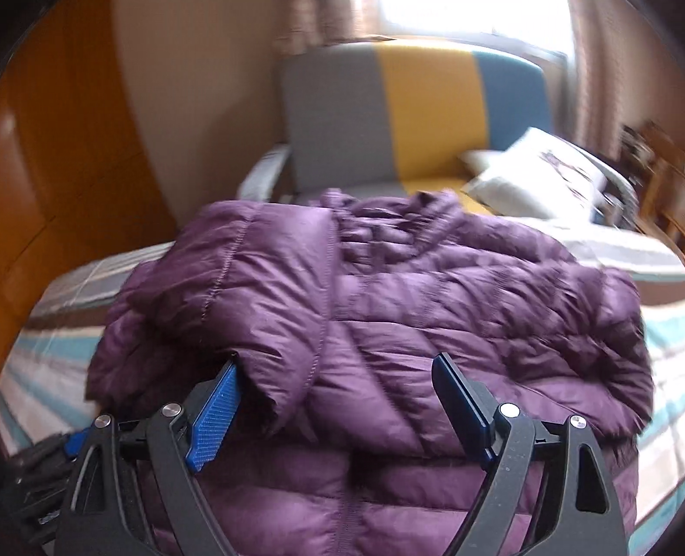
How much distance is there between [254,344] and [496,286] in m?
0.175

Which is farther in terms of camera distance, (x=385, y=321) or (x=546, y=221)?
(x=546, y=221)

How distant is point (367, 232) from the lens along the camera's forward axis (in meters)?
0.247

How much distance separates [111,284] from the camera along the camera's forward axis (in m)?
0.324

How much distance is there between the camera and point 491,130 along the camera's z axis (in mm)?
773

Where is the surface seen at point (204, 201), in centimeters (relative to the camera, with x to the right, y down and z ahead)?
(-78.5, -44.5, 135.1)

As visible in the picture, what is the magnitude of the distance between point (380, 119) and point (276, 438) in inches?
36.48

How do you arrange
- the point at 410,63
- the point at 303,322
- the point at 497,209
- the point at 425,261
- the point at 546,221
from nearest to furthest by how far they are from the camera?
1. the point at 303,322
2. the point at 425,261
3. the point at 546,221
4. the point at 497,209
5. the point at 410,63

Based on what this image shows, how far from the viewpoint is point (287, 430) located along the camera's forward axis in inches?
4.85

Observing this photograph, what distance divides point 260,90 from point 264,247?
123.0cm

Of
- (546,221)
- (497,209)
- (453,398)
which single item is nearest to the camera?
(453,398)

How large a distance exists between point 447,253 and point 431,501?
0.185m

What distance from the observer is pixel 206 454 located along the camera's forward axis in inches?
2.44

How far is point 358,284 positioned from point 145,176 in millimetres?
1570

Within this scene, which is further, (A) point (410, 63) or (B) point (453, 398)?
(A) point (410, 63)

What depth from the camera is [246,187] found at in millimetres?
560

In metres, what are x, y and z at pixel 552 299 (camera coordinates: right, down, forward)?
(0.162, 0.014, 0.161)

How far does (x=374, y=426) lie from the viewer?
0.120 metres

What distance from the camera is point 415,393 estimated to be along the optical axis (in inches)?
5.17

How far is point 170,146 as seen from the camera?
1.121 m

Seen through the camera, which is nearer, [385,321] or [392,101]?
[385,321]

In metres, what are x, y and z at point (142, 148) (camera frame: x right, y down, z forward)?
(-1.127, -0.750, 1.081)

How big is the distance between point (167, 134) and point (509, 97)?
5.283 ft
